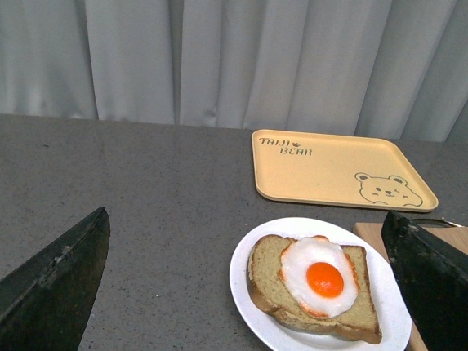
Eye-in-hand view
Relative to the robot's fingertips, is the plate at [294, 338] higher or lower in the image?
lower
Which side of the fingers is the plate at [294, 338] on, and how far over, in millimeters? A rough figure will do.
right by 75
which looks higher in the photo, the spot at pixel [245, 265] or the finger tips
the finger tips
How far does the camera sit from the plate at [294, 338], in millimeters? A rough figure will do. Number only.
340
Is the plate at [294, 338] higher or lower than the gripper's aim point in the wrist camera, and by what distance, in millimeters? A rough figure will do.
down by 266
